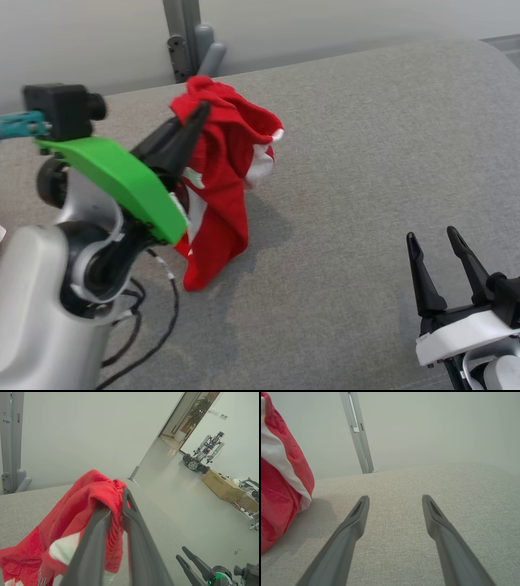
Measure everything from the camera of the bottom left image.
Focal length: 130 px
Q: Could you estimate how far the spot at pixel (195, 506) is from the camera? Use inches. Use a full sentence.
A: The distance between the lens and the spot at pixel (195, 506) is 68.9 inches.
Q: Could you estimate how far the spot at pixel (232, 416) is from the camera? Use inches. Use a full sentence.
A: The distance between the lens and the spot at pixel (232, 416) is 116.0 inches.
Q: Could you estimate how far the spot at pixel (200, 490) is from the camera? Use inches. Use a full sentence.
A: The distance between the lens and the spot at pixel (200, 490) is 91.8 inches.
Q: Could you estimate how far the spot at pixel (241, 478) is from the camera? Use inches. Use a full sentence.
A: The distance between the lens and the spot at pixel (241, 478) is 118.1 inches.
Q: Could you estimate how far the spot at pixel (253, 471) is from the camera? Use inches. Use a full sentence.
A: The distance between the lens and the spot at pixel (253, 471) is 112.8 inches.
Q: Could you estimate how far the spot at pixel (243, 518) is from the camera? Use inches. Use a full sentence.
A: The distance between the lens and the spot at pixel (243, 518) is 86.8 inches.
